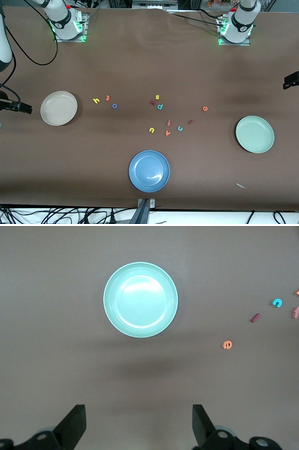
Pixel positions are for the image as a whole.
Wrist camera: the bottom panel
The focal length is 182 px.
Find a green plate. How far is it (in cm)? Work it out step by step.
Location: (140, 300)
Endpoints: (103, 300), (178, 300)
Size in pixels = 178 - 103 = 75 px
True size ≈ 19.7 cm
Distance = focal length × true size / size in pixels = 182 × 19.7 / 75 = 47.8 cm
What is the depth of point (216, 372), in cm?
55.1
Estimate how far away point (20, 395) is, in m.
0.556
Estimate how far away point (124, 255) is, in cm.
47.8
